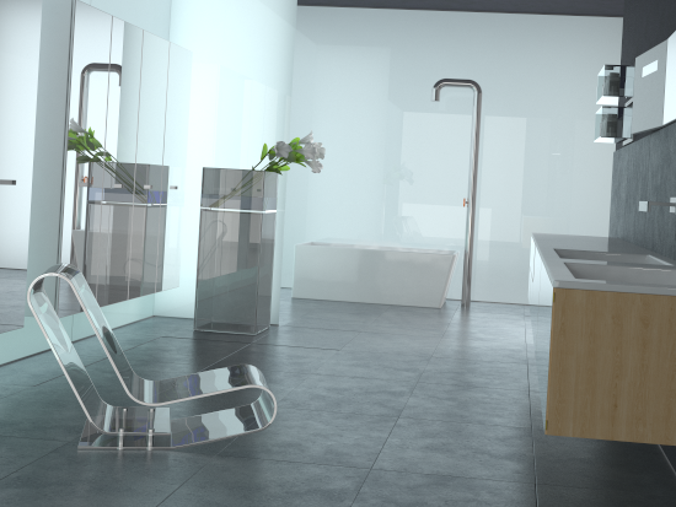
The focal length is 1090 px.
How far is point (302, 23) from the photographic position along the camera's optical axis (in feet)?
47.2

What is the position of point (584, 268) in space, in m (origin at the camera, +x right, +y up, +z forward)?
(1.15, -0.07, 5.07)

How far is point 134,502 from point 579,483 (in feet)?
7.02

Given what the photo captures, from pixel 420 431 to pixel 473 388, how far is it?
1.56 metres

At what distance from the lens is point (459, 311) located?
42.3 ft

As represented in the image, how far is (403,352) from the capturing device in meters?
9.34

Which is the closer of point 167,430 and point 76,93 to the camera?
point 167,430

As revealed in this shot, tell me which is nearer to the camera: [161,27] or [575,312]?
[575,312]

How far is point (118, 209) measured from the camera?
8620 mm

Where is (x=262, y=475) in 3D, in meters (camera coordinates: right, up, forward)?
(-0.35, -1.04, 5.20)

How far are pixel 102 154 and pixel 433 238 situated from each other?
676 cm

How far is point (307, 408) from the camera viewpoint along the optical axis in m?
6.81

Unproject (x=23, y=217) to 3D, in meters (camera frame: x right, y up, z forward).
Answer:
(-1.99, 0.23, 6.99)

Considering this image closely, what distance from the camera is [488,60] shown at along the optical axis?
14.0m

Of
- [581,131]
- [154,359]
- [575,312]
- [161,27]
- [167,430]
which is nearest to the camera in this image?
[575,312]

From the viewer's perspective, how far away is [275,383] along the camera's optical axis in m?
7.60

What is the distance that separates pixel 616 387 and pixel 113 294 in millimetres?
5513

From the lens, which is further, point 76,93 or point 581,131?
point 581,131

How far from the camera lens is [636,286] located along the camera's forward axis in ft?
12.6

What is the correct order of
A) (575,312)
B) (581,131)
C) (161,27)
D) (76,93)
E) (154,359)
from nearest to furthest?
1. (575,312)
2. (76,93)
3. (154,359)
4. (161,27)
5. (581,131)

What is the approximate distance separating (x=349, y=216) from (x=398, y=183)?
79cm

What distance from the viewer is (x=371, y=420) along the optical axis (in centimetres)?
655

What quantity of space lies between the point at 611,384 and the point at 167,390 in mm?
2727
